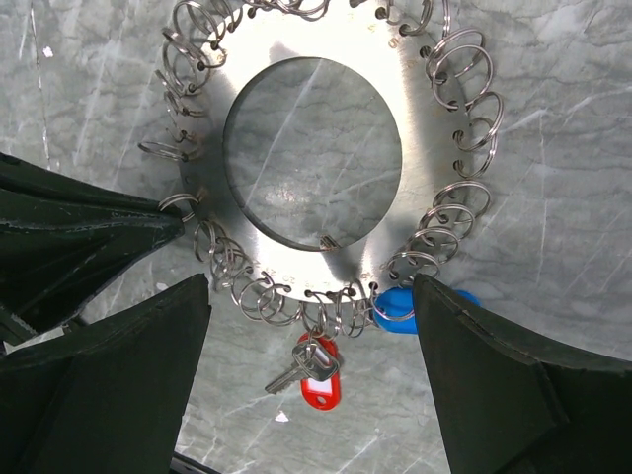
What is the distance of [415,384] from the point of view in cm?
19.5

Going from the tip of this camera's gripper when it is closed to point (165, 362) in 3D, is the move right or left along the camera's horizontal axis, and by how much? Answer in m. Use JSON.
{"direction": "left", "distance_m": 0.039}

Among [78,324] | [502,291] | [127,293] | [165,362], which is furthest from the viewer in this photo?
[78,324]

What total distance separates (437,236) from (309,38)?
100 millimetres

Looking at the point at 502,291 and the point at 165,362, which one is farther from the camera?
the point at 502,291

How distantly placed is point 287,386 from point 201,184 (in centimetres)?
12.3

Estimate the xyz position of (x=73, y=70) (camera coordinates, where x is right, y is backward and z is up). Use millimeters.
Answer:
(-135, -207, 89)

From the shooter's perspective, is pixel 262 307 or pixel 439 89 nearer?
pixel 439 89

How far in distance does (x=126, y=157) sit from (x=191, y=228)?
0.053 m

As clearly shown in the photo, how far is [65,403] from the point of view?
6.8 centimetres

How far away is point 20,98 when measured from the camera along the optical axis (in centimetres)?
22.6

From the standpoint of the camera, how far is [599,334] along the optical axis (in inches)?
6.24

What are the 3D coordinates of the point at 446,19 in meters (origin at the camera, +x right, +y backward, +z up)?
(0.046, -0.143, 0.080)

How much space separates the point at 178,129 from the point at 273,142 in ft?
0.175

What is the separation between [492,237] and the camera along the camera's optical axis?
0.161 m

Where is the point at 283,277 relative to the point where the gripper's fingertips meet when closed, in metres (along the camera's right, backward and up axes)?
(-0.015, -0.049, -0.003)

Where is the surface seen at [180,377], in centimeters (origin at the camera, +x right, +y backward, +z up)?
(-4.4, -11.9, -4.4)

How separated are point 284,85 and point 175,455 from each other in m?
0.269

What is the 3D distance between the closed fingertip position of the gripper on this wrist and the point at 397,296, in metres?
0.049

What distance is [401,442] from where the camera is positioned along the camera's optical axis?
209 millimetres

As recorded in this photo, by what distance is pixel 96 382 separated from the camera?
0.076 m

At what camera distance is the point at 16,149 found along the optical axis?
240 mm

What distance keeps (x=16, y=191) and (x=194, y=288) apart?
0.075 meters

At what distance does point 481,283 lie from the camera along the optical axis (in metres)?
0.169

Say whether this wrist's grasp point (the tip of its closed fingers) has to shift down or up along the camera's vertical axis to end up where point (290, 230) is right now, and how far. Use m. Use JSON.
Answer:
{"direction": "up", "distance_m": 0.021}

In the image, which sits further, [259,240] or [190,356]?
[259,240]

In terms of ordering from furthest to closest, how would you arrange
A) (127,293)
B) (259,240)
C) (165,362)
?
(127,293) → (259,240) → (165,362)
